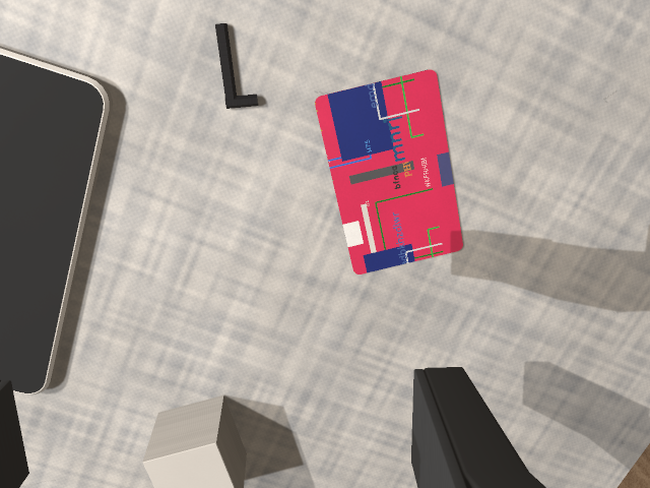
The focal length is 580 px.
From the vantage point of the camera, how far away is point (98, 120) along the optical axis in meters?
0.241

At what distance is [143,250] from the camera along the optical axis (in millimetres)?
271

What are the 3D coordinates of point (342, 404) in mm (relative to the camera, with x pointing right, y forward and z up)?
(9, 307, -84)

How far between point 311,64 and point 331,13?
0.86 inches

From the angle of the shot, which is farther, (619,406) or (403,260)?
(619,406)

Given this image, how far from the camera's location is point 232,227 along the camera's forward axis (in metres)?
0.270

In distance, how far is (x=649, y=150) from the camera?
0.889 feet

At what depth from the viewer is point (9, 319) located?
26.9 centimetres

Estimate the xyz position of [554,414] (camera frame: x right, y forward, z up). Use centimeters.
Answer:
(12.5, 31.9, -9.3)

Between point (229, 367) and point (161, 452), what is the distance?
0.165ft

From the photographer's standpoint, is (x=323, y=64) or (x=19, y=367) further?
(x=19, y=367)

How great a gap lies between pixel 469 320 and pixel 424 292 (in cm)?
2.9

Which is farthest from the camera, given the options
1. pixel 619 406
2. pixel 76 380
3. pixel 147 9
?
pixel 619 406

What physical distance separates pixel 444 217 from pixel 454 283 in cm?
3.5

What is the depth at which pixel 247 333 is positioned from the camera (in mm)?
289

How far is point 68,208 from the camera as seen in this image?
25.3 centimetres

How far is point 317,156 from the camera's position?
0.856 ft
